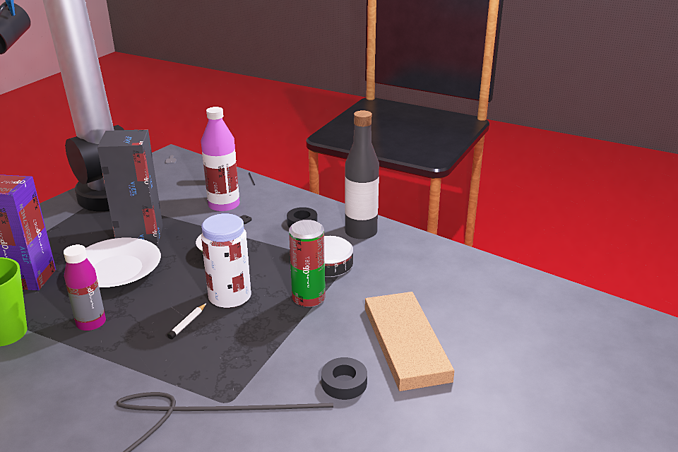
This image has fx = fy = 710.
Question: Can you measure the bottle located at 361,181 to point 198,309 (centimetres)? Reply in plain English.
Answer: It comes to 36 cm.

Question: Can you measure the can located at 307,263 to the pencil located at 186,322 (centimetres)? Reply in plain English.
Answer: It comes to 20 cm.

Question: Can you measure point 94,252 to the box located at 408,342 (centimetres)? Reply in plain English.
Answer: It comes to 58 cm.

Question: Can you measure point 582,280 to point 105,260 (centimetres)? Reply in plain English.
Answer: It comes to 155 cm.

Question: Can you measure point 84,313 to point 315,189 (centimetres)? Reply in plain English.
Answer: It comes to 113 cm.

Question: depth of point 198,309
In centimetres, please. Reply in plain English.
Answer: Looks like 110 cm.

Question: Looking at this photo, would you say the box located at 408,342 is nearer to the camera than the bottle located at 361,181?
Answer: Yep

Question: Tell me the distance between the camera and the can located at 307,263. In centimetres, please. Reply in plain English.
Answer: Roughly 107 cm.

